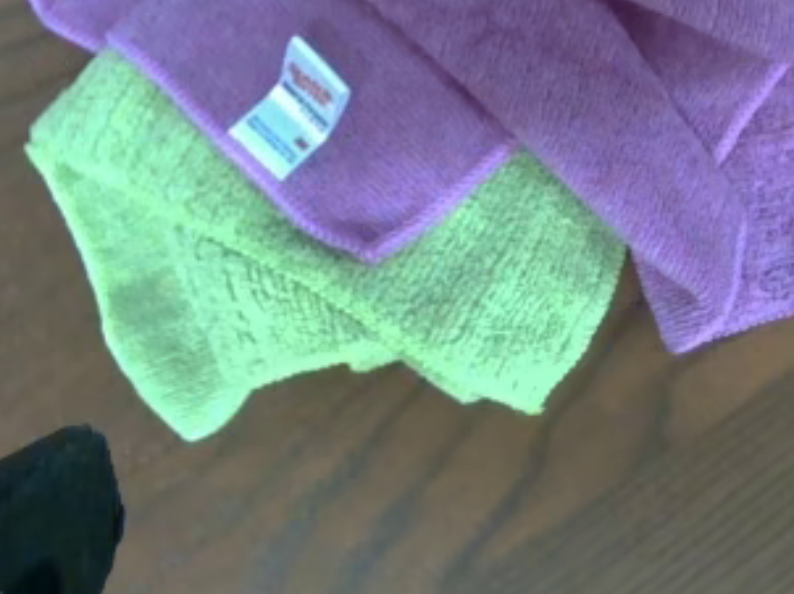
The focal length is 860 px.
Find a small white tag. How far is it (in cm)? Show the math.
Location: (285, 127)
Opposite edges: (259, 162), (325, 64)
Span in pixels = √((325 - 259)² + (162 - 64)²) = 118 px
Real span ≈ 3.2 cm
Distance = focal length · real span / span in pixels = 860 · 3.2 / 118 = 23.3 cm
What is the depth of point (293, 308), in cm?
22.4
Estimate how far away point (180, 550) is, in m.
0.253
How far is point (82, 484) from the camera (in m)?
0.089
